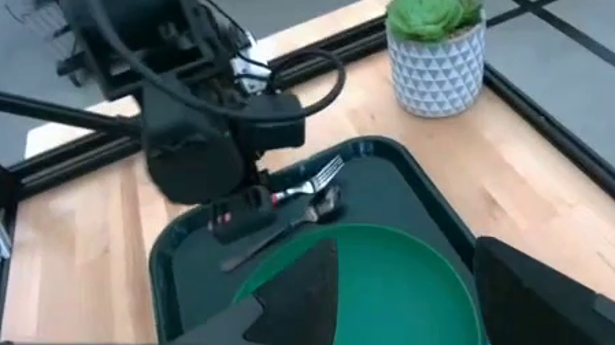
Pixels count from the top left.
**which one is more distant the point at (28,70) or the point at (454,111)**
point at (28,70)

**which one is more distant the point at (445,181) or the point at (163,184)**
point at (445,181)

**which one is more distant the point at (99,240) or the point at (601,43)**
point at (601,43)

